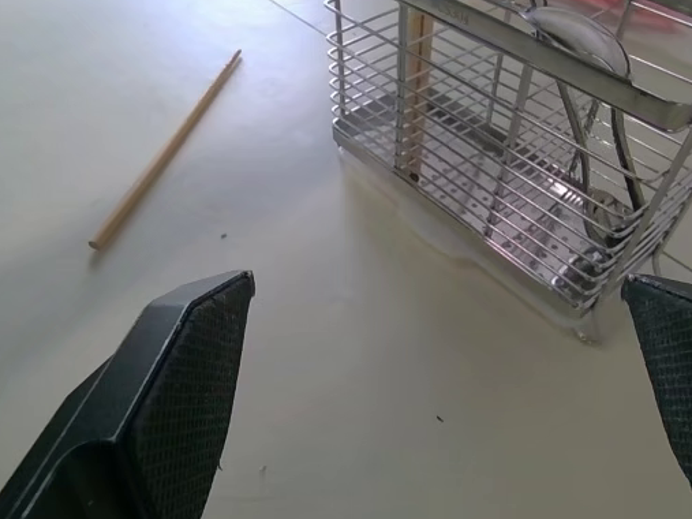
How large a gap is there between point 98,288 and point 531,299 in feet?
0.77

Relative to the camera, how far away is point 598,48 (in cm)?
18.6

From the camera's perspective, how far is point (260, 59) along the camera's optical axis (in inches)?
17.90

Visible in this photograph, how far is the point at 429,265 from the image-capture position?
301mm

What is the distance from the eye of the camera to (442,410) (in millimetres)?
239

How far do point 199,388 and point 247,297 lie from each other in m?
0.03

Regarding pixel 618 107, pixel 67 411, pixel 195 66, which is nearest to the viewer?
pixel 67 411

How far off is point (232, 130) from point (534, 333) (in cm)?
25.0

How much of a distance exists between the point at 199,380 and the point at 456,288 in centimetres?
22.8

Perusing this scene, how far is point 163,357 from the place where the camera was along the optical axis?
0.222ft

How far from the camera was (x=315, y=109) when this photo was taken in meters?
0.41

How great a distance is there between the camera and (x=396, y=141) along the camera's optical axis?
321 millimetres

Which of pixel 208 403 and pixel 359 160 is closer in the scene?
pixel 208 403

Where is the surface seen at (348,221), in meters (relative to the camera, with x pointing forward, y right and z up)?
(0.327, 0.002, 0.023)

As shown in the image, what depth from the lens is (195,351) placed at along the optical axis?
0.07 m

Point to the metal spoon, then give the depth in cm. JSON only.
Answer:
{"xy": [579, 43], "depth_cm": 19.0}

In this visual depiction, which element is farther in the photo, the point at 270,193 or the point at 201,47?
the point at 201,47

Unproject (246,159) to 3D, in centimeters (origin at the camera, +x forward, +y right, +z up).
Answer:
(36.8, -6.8, 6.8)
